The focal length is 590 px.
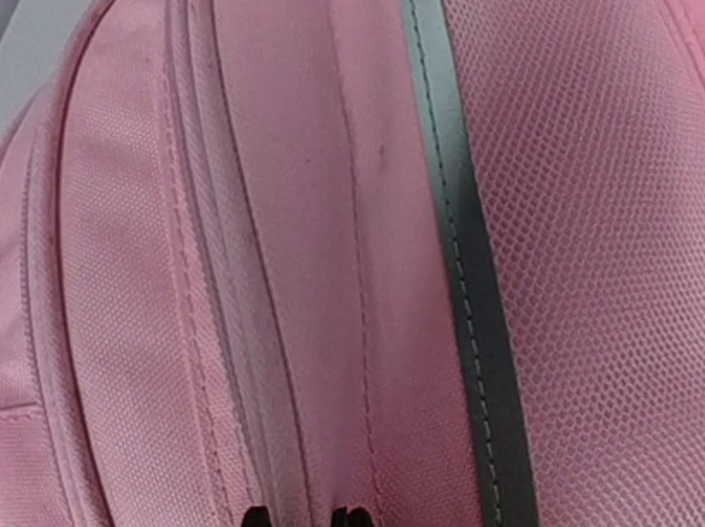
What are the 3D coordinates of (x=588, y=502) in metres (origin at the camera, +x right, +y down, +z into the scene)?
(0.056, 0.057, 0.127)

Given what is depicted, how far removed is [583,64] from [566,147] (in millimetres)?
28

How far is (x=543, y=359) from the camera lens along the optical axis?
0.134m

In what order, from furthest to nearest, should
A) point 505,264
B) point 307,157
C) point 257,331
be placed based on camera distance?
point 505,264 → point 307,157 → point 257,331

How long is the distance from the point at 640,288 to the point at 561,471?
1.99 inches

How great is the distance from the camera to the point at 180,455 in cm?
10.8

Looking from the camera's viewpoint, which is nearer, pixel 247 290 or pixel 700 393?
pixel 247 290

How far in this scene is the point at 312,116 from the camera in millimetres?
123

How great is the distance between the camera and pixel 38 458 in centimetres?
11.9

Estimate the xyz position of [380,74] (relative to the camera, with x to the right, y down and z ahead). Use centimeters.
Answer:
(0.7, -4.6, 14.0)

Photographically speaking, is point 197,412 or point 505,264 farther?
point 505,264

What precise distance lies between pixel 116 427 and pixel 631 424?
0.386 ft

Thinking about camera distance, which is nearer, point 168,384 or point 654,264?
point 168,384

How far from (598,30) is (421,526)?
0.473ft

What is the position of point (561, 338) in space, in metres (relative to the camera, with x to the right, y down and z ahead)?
(0.050, 0.018, 0.136)

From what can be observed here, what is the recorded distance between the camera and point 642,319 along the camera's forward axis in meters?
0.139

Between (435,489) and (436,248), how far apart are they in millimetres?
54

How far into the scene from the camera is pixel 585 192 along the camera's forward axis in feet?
0.477

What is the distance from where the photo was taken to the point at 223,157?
102 millimetres

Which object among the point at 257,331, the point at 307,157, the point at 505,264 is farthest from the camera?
the point at 505,264

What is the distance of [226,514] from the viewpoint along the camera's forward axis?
4.10 inches

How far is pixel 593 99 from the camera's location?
0.498ft

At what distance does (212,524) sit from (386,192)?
0.266ft
